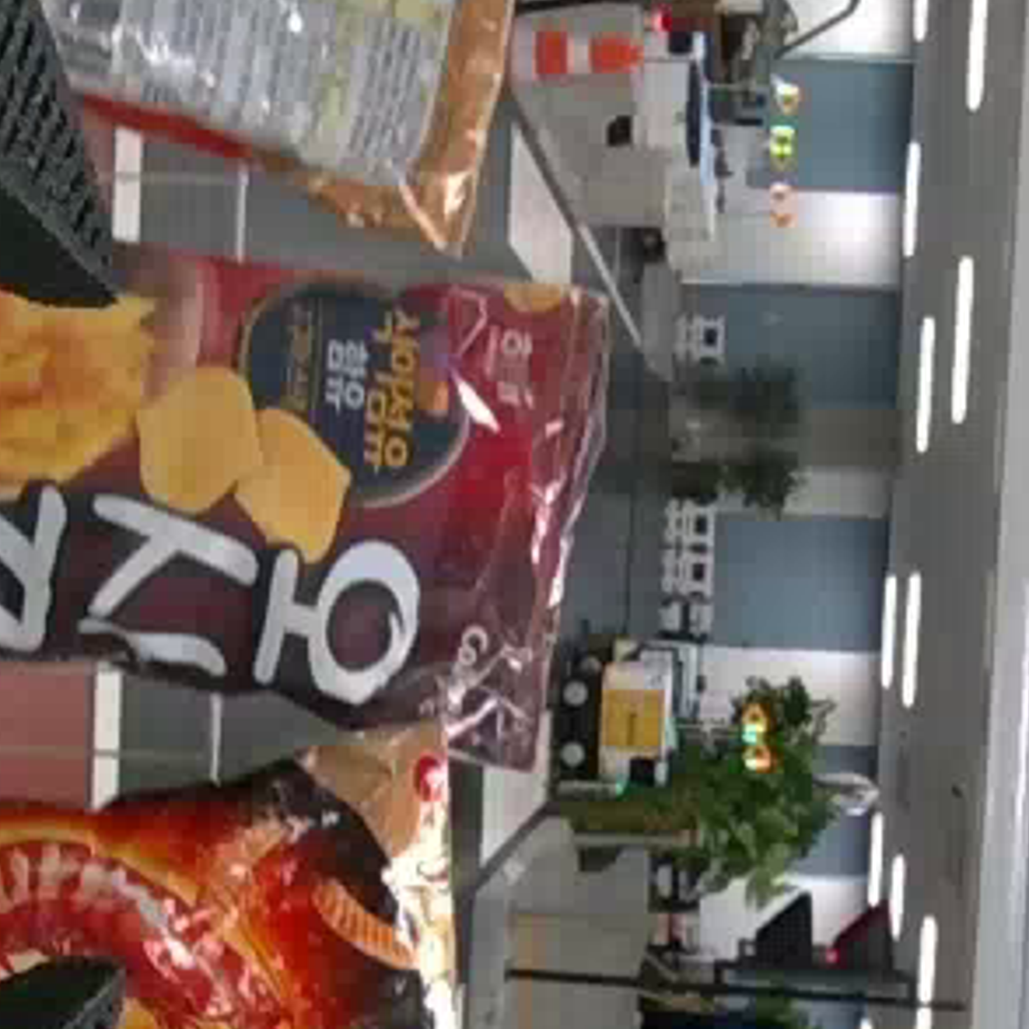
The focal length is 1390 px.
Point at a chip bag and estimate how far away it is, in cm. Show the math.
Location: (274, 477)
Endpoints: (123, 664), (163, 253)
Apparent size = √((163 - 123)² + (664 - 253)²) = 413 px
Real size ≈ 11.5 cm
Depth = focal length × real size / apparent size = 1390 × 11.5 / 413 = 38.7 cm
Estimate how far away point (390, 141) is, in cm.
42.3
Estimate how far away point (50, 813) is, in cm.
37.4
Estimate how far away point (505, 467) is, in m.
0.427
